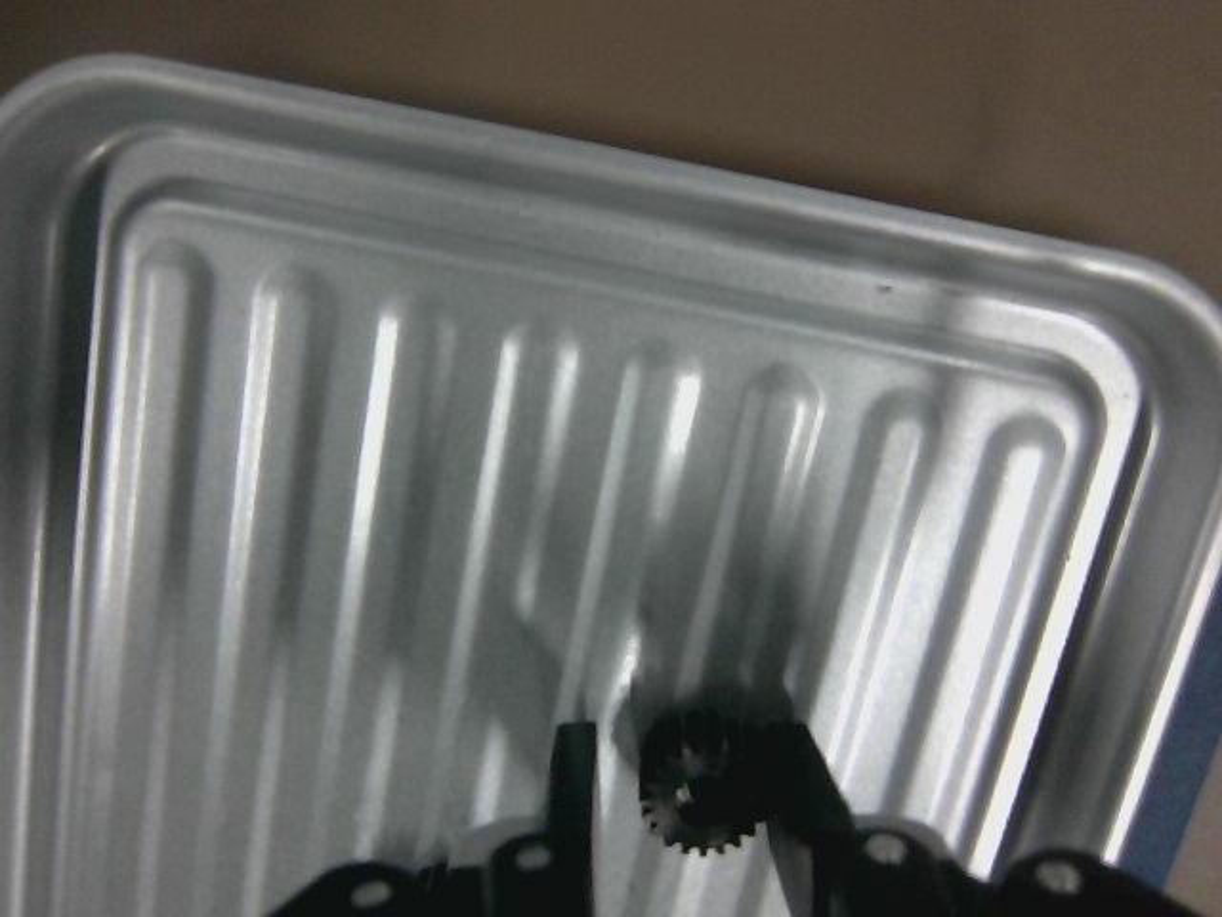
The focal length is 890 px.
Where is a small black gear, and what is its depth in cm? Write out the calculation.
Position in the image: (697, 793)
Endpoints: (641, 789), (749, 777)
Apparent size = √((749 − 641)² + (789 − 777)²) = 109 px
Actual size ≈ 1.8 cm
Depth = focal length × actual size ÷ apparent size = 890 × 1.8 ÷ 109 = 14.7 cm
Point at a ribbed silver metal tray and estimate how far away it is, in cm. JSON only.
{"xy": [434, 438], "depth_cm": 15.0}
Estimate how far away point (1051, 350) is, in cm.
14.4
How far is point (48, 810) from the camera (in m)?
0.166
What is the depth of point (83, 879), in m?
0.168
